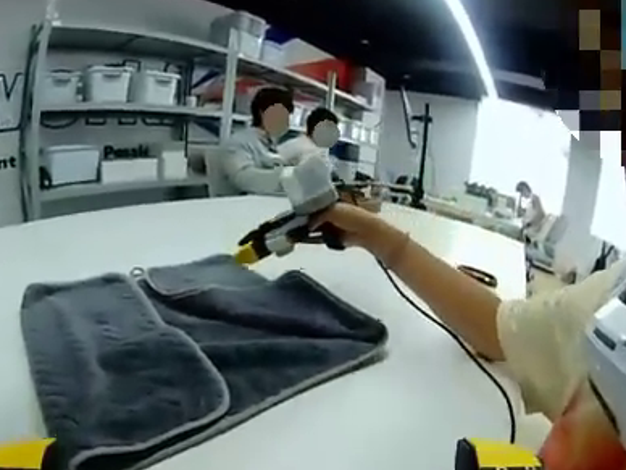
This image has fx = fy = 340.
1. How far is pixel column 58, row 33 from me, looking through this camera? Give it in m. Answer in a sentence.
From where the picture was taken, pixel column 58, row 33 is about 1.474 meters away.
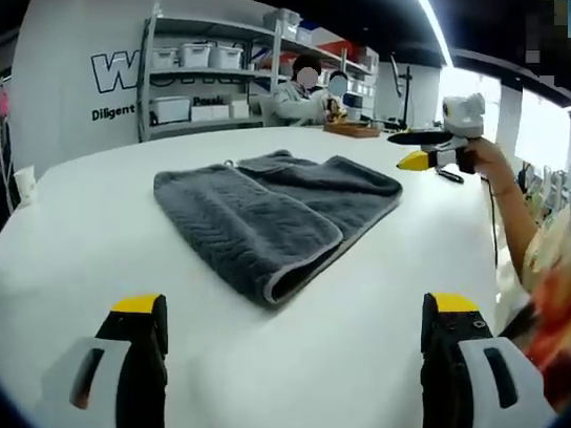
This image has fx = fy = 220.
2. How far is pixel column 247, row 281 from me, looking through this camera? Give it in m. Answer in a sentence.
From where the picture was taken, pixel column 247, row 281 is about 0.188 meters away.
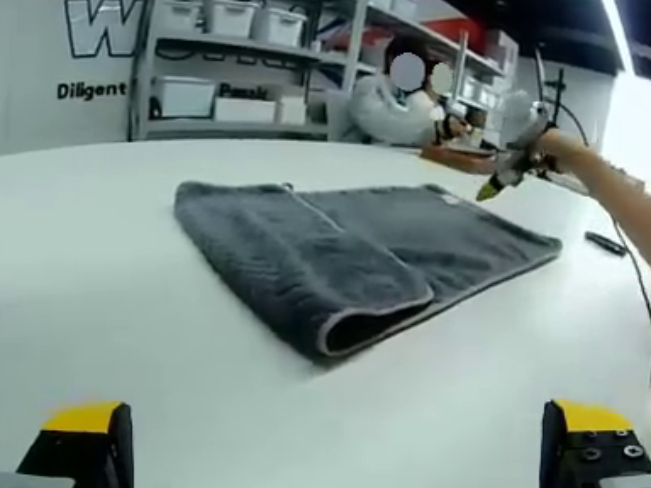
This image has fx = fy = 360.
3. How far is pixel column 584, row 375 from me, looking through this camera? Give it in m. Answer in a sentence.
From where the picture was taken, pixel column 584, row 375 is about 0.225 meters away.
